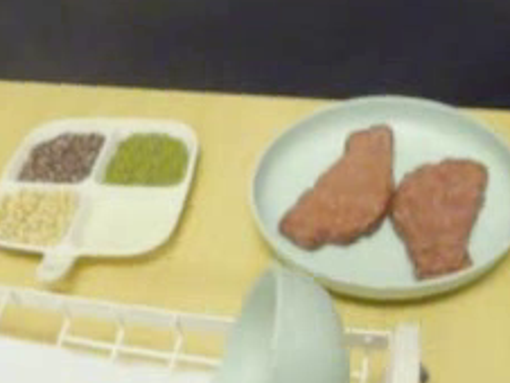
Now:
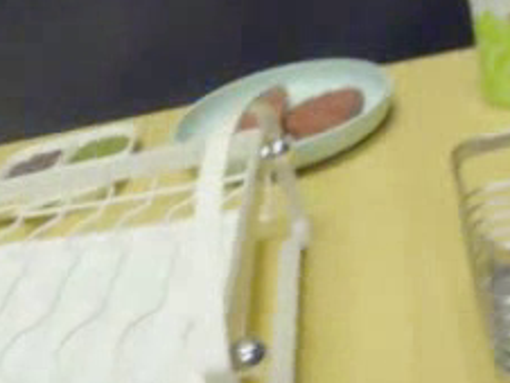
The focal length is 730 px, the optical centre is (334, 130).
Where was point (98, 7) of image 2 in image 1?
out of view
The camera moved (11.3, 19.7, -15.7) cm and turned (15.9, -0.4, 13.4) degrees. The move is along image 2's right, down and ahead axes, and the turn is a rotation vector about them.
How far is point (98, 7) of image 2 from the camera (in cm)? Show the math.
Match in image 1: out of view, so can't triangulate
Depth ≈ 87.0 cm
